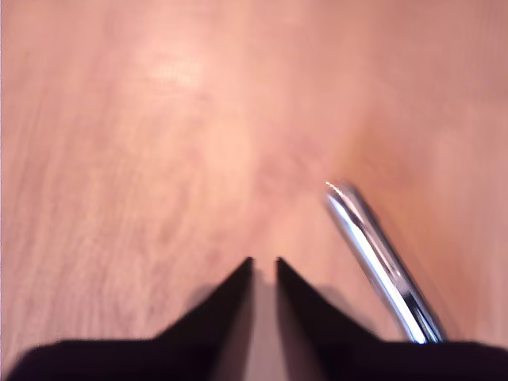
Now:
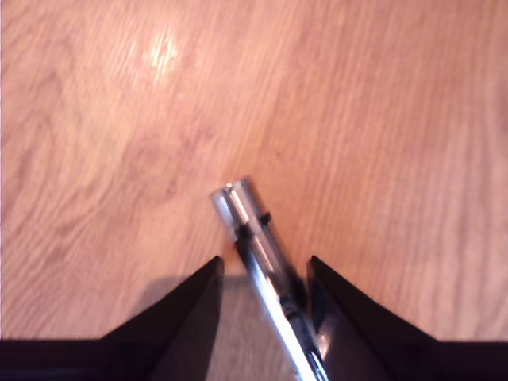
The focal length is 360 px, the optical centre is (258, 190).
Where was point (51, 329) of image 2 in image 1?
hidden
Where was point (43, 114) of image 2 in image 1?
[185, 149]
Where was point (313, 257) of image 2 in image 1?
on the gripper
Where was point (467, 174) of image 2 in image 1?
out of view
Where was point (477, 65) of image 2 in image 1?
out of view
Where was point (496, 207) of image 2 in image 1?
out of view
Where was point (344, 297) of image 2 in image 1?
on the gripper
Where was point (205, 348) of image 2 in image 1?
on the gripper
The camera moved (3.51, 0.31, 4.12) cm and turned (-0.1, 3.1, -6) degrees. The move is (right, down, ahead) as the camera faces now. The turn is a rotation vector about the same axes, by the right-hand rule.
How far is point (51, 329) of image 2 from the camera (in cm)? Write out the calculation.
In image 1: hidden, so can't triangulate
Depth ≈ 13.3 cm
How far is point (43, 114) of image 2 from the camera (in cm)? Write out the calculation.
In image 1: (185, 149)
Lens distortion: small
With the camera's turn undone = (185, 149) rotated by (0.1, -3.1, 6) degrees = (169, 139)
Shift in x = 169 - 43 = 126 px
Pixels from centre = 169 - 258 = -89 px
Depth = (focal length × move right - pixels from centre × move ahead) / shift = (360 × 3.51 - (-89) × 4.12) / 126 = (1263.6 - (-366.68)) / 126 = 1630.28 / 126 = 12.9 cm
